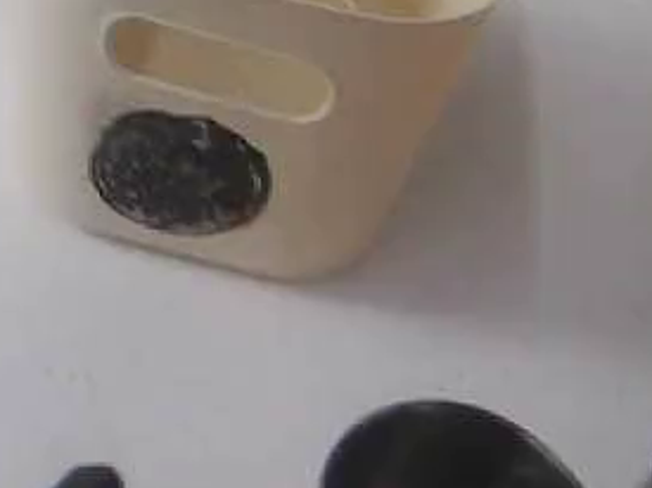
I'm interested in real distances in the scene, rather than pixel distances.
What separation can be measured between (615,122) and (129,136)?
291 millimetres

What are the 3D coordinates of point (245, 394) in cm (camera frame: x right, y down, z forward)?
(-2.9, 5.5, 42.3)

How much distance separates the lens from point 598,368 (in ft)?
1.561

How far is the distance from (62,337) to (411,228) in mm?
162

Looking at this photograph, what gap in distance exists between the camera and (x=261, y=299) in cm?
45.5

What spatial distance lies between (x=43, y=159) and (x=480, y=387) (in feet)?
0.611

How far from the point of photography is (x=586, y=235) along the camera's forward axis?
530 mm

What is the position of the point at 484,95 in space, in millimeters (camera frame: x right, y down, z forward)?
(79, -74, 585)

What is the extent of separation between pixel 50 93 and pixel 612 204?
276 mm

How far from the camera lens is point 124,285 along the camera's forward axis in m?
0.444

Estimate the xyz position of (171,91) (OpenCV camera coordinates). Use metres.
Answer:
(-0.051, -0.050, 0.382)

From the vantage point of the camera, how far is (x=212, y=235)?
431 millimetres

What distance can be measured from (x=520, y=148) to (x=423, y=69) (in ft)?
0.684

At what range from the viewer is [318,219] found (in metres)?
0.418

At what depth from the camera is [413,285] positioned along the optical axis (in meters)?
0.481

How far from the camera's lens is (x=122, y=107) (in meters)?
0.391

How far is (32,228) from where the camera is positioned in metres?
0.452
